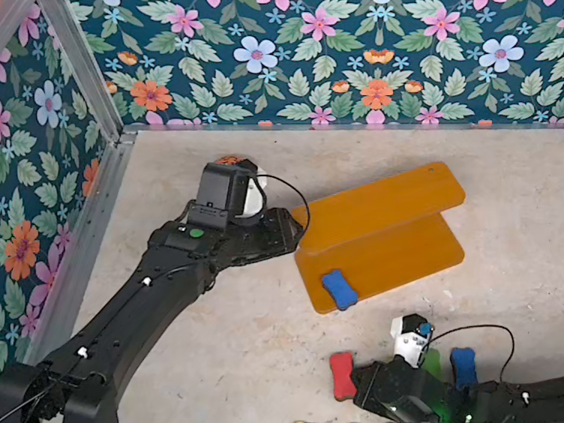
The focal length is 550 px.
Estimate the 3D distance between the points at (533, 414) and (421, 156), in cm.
68.8
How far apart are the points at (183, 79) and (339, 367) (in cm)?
68.1
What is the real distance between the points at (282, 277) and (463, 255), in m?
0.34
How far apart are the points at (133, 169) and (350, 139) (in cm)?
47.2
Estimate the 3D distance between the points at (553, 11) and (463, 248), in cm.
48.1
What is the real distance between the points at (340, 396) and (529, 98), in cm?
75.7
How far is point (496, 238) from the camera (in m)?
1.06
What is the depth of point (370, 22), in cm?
107.0
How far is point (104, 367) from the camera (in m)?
0.46
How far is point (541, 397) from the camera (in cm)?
56.5
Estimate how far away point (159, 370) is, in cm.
89.3
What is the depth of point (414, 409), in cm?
64.8
